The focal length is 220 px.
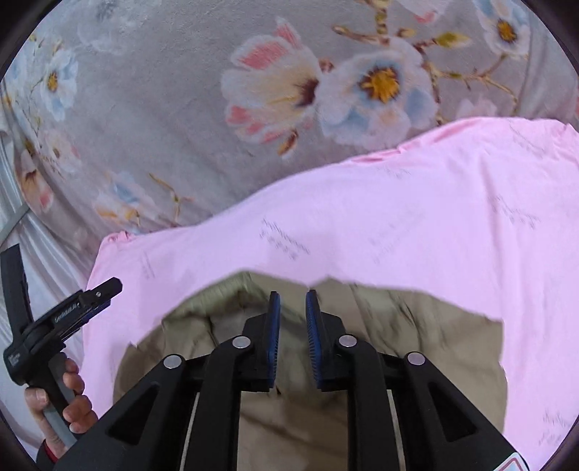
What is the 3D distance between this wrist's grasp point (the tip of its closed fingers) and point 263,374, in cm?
6.5

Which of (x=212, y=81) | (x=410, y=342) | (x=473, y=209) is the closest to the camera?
(x=410, y=342)

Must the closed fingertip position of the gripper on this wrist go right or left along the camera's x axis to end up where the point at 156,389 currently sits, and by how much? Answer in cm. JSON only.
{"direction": "left", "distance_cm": 4.6}

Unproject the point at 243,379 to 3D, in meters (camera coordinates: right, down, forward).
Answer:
(-0.016, 0.046, 0.065)

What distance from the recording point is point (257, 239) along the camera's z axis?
0.354 meters

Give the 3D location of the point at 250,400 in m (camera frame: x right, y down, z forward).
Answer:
(-0.038, 0.150, 0.174)

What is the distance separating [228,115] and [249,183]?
6.11 inches

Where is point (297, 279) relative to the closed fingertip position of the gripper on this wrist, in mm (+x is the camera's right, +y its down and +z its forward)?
(7, 10, 152)

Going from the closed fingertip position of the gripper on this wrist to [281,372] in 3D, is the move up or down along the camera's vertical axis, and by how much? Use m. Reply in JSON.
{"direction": "down", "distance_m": 0.086}

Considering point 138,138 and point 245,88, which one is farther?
point 138,138

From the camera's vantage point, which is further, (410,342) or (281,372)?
(281,372)

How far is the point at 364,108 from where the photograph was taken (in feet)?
1.001

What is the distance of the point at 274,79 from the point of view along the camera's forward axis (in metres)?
0.266

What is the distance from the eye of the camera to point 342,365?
0.227 feet

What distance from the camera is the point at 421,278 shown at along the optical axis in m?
0.208

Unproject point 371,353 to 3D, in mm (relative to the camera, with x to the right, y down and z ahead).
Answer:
(28, 39, 68)

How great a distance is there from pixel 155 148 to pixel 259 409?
44.6cm

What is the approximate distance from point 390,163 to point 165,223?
1.795 feet

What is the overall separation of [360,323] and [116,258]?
24.83 inches

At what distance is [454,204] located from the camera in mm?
240

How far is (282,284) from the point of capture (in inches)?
8.50

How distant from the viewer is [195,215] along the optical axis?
50.7 centimetres

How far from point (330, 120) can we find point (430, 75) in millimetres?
199

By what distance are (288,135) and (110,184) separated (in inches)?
17.43

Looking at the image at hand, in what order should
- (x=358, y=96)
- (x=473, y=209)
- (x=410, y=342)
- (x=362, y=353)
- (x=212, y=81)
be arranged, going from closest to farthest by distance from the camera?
(x=362, y=353) < (x=410, y=342) < (x=473, y=209) < (x=212, y=81) < (x=358, y=96)

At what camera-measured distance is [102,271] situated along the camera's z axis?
18.26 inches

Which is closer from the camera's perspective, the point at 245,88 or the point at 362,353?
the point at 362,353
